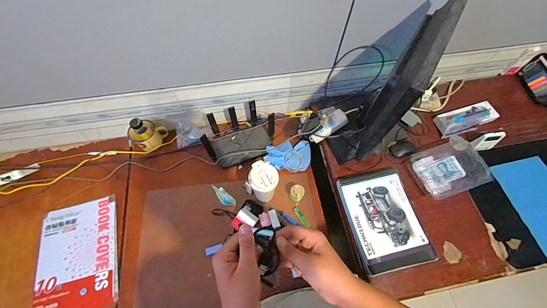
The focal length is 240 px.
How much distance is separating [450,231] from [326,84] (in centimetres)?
62.3

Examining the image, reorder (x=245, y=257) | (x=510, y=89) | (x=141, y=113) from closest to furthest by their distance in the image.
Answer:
(x=245, y=257), (x=141, y=113), (x=510, y=89)

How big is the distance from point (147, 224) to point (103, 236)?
141 mm

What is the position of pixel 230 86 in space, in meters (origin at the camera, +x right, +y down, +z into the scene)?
(-0.151, -0.236, 0.825)

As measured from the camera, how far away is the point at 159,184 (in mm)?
865

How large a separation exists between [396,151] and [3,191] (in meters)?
1.323

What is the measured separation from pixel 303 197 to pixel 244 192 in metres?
0.210

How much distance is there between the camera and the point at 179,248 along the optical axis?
2.566 feet

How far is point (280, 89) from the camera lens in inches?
34.27

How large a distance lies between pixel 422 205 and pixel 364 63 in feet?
1.644

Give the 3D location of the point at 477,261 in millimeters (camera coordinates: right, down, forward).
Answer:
(601, 317, 698)

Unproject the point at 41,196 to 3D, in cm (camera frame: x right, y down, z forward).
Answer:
(-79.1, 14.7, 80.6)

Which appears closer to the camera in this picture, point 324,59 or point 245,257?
point 245,257

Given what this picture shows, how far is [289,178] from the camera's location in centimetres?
87.0

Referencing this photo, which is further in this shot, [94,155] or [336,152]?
[94,155]

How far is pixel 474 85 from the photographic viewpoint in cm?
102.9

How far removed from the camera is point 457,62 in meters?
0.922

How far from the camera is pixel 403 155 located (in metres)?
0.820

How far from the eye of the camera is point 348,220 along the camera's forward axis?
71.7cm

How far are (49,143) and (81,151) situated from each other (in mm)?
141

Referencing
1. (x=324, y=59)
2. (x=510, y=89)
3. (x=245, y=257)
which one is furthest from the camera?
(x=510, y=89)

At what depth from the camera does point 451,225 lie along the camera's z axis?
733 millimetres

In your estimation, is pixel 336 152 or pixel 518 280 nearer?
pixel 336 152
